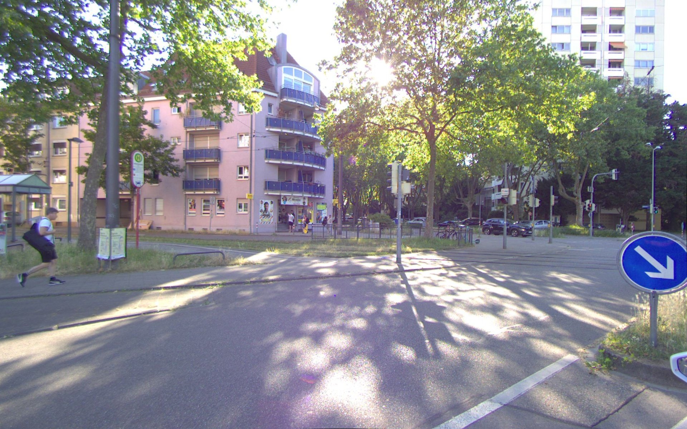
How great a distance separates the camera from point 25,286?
24.8 feet

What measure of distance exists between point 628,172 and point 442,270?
48800 millimetres

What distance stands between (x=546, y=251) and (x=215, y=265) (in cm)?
1423

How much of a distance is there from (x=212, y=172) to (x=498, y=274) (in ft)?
93.6

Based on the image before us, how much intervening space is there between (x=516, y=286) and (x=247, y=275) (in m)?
6.41

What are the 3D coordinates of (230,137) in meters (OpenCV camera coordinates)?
(-10.14, -6.77, 31.06)

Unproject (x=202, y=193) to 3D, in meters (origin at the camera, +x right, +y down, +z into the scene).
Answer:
(-13.03, -2.04, 31.91)

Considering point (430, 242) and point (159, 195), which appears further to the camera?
point (159, 195)

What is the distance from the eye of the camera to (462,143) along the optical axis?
949 inches

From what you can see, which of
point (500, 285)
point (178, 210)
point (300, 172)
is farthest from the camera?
point (300, 172)

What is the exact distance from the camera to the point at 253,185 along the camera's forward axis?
30.7 m

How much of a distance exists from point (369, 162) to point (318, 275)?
34.2m

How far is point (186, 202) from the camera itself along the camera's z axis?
3253 centimetres

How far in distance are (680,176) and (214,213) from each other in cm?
5550

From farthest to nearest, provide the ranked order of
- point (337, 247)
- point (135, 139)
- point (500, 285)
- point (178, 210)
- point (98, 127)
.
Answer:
point (178, 210)
point (135, 139)
point (337, 247)
point (98, 127)
point (500, 285)

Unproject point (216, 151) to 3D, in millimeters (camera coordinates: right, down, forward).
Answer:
(-11479, -5600, 31127)

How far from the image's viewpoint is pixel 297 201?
33.5 m

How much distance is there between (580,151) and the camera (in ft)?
112

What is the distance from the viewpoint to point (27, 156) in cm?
3774

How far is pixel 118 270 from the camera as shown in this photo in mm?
9868

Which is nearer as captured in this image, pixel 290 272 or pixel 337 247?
pixel 290 272

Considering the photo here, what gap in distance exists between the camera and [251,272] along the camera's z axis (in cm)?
943

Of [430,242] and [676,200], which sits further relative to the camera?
[676,200]
